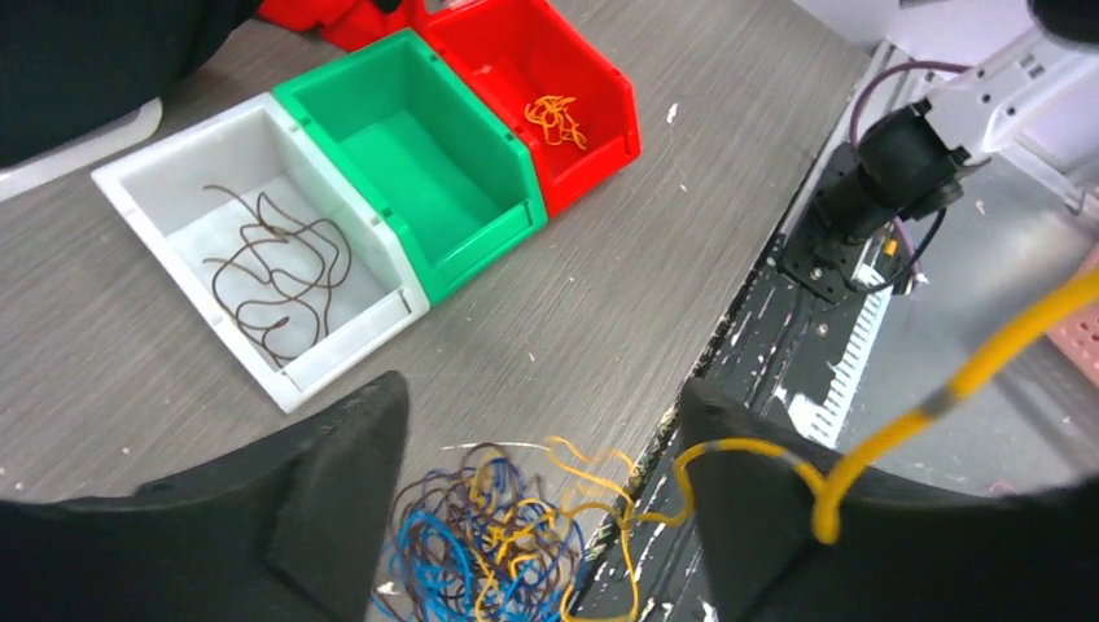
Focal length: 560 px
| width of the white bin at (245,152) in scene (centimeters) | 11.9 |
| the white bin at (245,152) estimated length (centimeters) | 18.5 |
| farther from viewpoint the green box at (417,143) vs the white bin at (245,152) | green box |
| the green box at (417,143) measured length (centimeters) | 18.4 |
